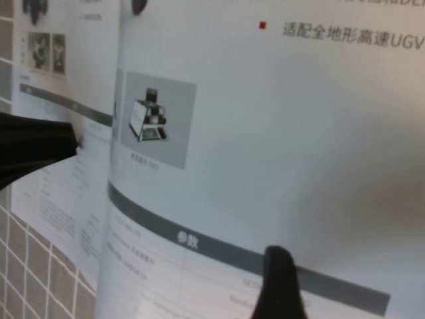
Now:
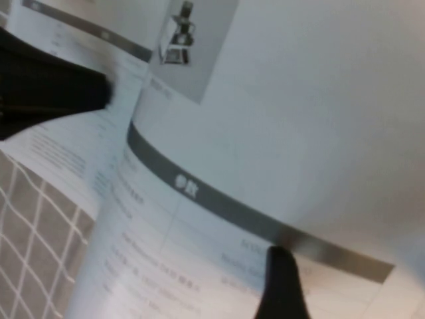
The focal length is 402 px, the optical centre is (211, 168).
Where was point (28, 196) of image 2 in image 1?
[16, 239]
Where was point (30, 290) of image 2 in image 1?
out of view
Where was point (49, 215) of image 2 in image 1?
[31, 251]
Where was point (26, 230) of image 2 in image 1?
[18, 271]
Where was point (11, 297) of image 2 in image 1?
out of view
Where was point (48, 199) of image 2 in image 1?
[29, 237]
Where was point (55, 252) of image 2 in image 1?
[39, 282]
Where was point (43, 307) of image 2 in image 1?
out of view
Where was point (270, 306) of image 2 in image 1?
on the gripper
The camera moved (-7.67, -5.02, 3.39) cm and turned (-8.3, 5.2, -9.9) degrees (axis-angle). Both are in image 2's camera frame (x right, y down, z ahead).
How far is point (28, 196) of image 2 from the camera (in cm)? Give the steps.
Same point in image 1: (16, 239)
Lens distortion: small
Corrected for the turn = (16, 239) rotated by (8.3, -5.2, 9.9) degrees = (-34, 143)
Disparity in x = -34 − 28 = -62 px
Pixels from centre = -34 − 211 = -245 px
Depth = (focal length × move right − pixels from centre × move ahead) ÷ disparity = (402 × (-7.67) − (-245) × 3.39) ÷ (-62) = (-3083.34 − (-830.55)) ÷ (-62) = -2252.79 ÷ (-62) = 36.3 cm
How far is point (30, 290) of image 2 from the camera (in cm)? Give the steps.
Same point in image 1: out of view, so can't triangulate
Depth ≈ 37.7 cm
